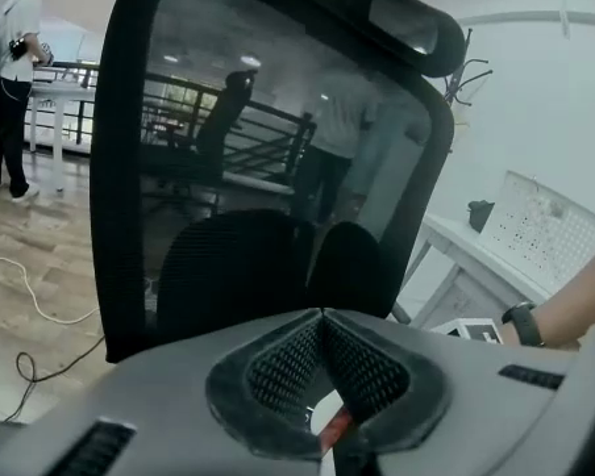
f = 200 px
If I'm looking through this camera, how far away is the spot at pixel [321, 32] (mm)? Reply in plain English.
The z-distance from the camera to the spot at pixel [321, 32] is 166 millimetres.
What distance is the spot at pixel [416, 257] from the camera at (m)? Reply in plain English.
The spot at pixel [416, 257] is at a depth of 0.618 metres.
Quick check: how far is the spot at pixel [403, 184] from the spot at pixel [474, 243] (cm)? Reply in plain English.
Taking depth into account, the spot at pixel [403, 184] and the spot at pixel [474, 243] are 33.9 centimetres apart.
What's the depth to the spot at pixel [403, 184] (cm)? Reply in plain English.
The spot at pixel [403, 184] is at a depth of 30.8 centimetres.
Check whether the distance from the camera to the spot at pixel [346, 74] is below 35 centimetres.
Yep.
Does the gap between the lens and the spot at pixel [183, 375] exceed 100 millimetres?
Nope.
